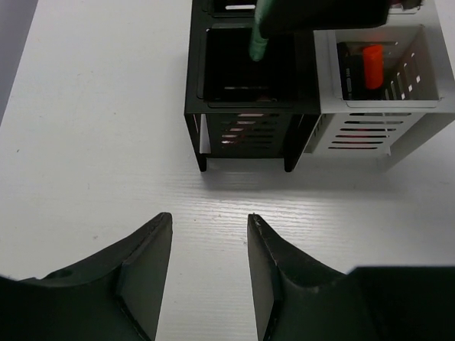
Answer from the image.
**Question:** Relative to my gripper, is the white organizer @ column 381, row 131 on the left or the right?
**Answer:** right

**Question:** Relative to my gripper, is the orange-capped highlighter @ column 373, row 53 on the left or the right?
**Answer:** right

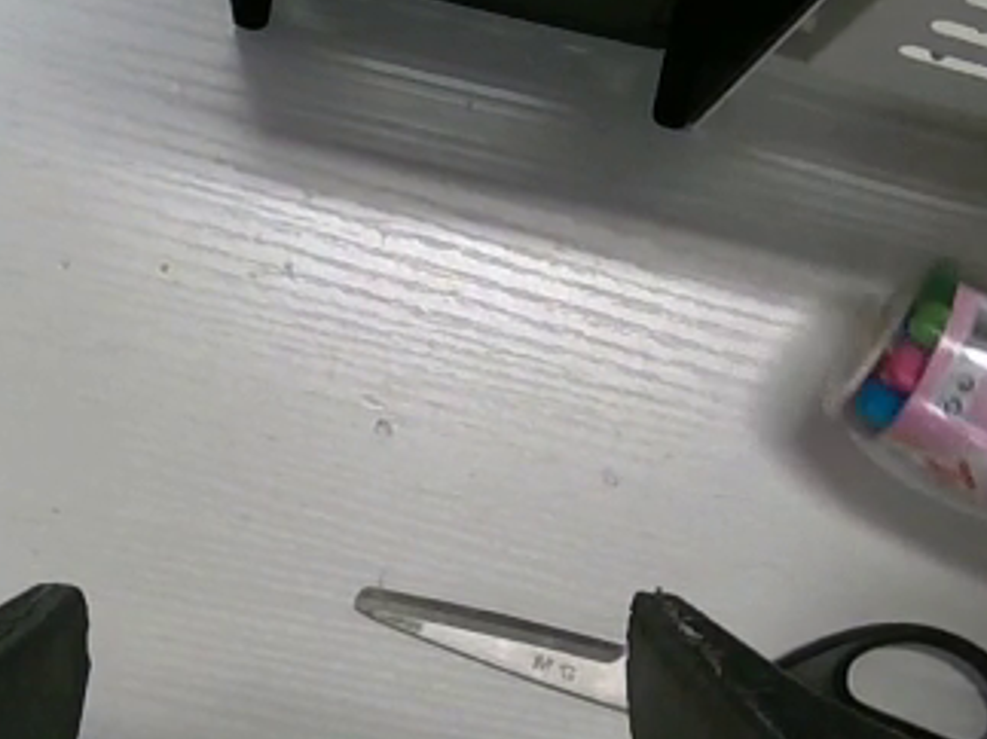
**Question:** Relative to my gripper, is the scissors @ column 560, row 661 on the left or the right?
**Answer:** right

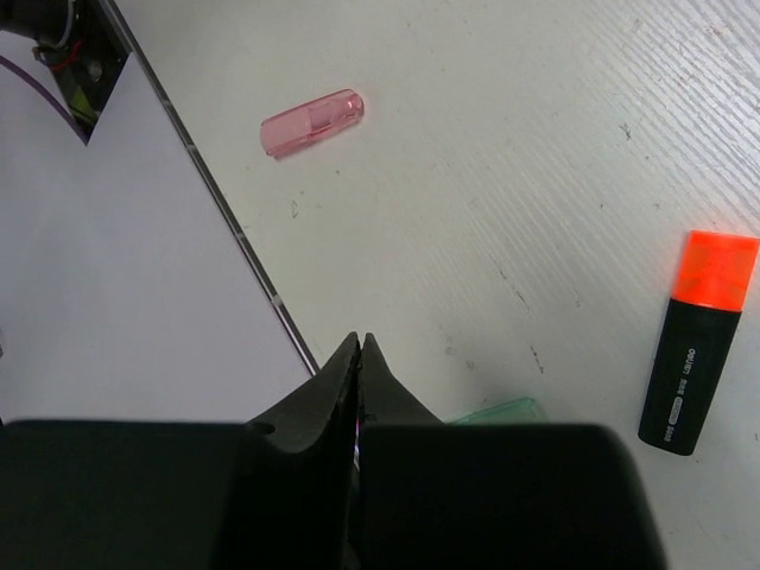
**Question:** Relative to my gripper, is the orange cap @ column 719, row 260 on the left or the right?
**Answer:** right

